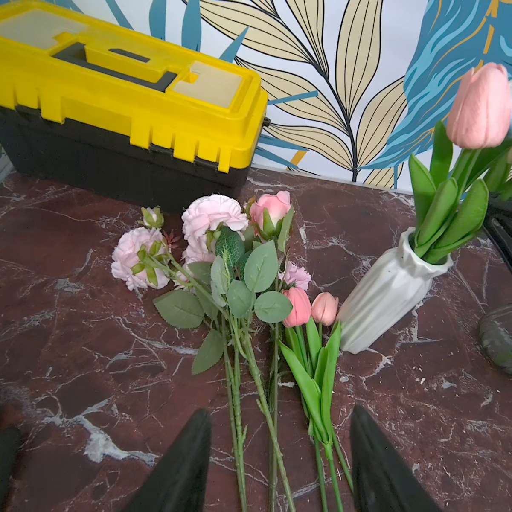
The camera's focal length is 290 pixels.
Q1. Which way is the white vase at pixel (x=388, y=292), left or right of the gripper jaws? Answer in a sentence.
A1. The white vase at pixel (x=388, y=292) lies to the gripper's right.

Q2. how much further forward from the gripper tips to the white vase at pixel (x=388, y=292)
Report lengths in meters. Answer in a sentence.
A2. The along-axis distance from the fingertips to the white vase at pixel (x=388, y=292) works out to 0.187 meters.

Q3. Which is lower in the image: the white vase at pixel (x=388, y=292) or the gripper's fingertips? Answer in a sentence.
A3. The gripper's fingertips are lower in the image.

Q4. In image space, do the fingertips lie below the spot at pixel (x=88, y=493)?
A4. No.

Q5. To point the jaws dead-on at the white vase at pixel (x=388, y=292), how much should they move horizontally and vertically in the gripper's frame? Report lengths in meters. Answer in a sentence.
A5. To line the gripper up with the white vase at pixel (x=388, y=292) in its own frame, it should move 0.114 meters right and 0.079 meters down.

